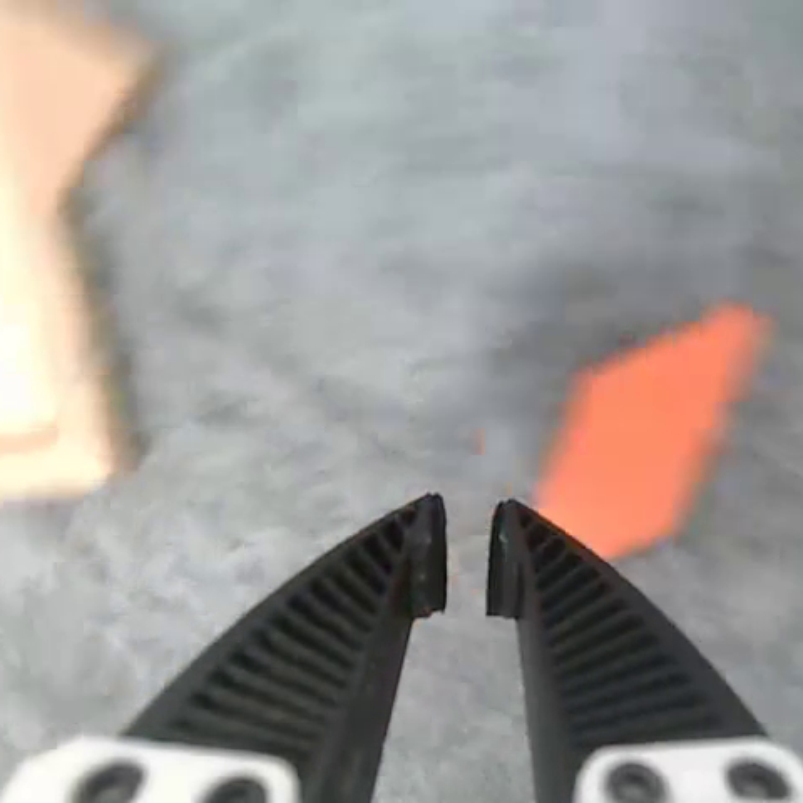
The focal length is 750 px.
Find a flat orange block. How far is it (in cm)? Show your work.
Position in the image: (644, 435)
Endpoints: (574, 386), (714, 450)
Apparent size = sqrt((714 - 574)^2 + (450 - 386)^2) = 154 px
Actual size: about 3.3 cm
Depth = focal length * actual size / apparent size = 750 * 3.3 / 154 = 16.1 cm
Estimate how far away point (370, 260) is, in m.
0.158
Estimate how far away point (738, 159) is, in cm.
15.5
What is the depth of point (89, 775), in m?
0.071
